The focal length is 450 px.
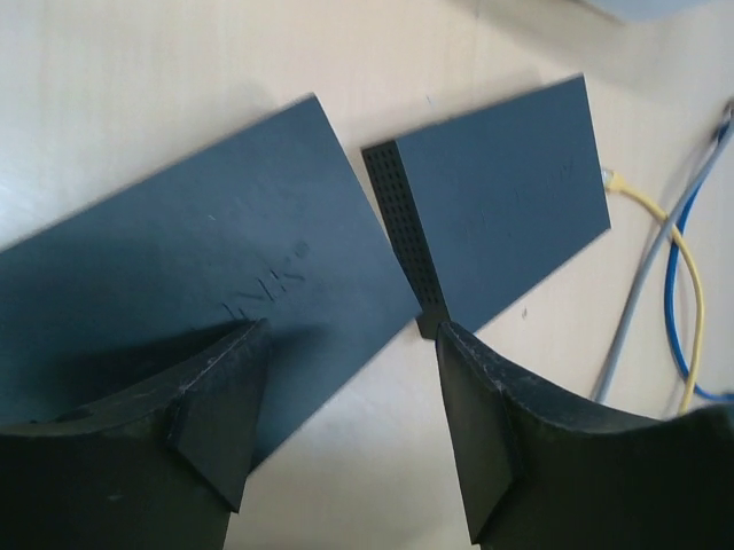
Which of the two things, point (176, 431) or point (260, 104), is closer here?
point (176, 431)

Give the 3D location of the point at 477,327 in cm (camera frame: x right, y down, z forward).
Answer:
(5.2, 2.2, 21.7)

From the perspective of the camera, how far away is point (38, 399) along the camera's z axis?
0.12 meters

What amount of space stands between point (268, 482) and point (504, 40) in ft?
0.87

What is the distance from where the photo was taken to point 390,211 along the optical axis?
0.20 meters

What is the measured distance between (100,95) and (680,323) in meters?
0.49

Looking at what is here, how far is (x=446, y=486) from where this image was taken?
0.24m

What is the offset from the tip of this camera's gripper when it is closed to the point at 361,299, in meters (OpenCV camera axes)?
(0.003, -0.009, 0.025)

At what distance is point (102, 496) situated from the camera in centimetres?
6.1

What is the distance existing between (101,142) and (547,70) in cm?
26.2

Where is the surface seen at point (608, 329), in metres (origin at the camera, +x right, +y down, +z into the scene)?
(0.183, 0.037, 0.343)

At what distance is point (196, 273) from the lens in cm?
13.8

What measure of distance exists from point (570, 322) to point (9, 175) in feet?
1.02

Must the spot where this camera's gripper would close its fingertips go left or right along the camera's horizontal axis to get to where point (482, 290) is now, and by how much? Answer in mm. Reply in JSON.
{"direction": "right", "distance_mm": 60}

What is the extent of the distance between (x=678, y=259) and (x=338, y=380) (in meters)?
0.39

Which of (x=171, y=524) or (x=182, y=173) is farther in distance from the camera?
(x=182, y=173)

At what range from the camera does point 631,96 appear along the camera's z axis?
353mm

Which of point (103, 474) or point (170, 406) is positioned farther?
point (170, 406)

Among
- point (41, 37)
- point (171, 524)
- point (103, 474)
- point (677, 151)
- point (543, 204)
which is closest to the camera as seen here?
point (103, 474)

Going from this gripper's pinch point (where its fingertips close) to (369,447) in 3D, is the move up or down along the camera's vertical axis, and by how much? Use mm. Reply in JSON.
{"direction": "down", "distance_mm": 62}

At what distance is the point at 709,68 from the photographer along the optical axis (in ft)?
1.47

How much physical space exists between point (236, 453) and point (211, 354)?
0.03m

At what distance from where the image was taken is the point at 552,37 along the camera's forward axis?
287 mm

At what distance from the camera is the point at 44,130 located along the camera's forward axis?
0.440ft

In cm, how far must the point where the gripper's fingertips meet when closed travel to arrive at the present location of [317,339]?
2.1

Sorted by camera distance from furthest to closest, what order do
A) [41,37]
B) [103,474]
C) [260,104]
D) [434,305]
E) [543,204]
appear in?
[543,204], [434,305], [260,104], [41,37], [103,474]

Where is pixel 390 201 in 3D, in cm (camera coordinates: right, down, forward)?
(0.9, -3.6, 20.2)
